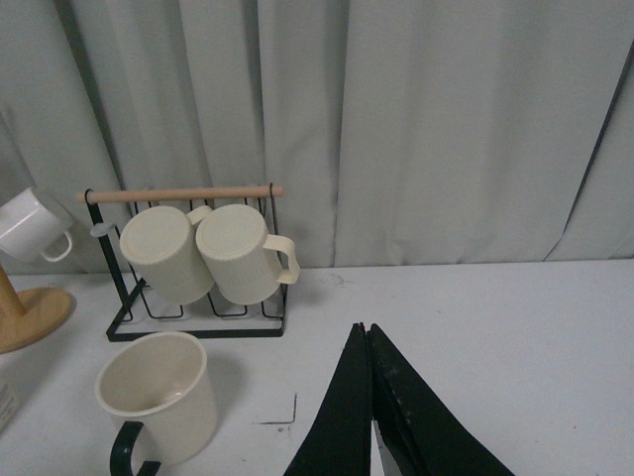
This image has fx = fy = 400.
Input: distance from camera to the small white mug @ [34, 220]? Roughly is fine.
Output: 469 mm.
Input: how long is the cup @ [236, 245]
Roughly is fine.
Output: 115 mm.
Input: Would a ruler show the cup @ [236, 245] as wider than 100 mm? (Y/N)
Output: N.
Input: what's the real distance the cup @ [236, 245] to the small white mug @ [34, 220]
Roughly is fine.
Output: 268 mm.
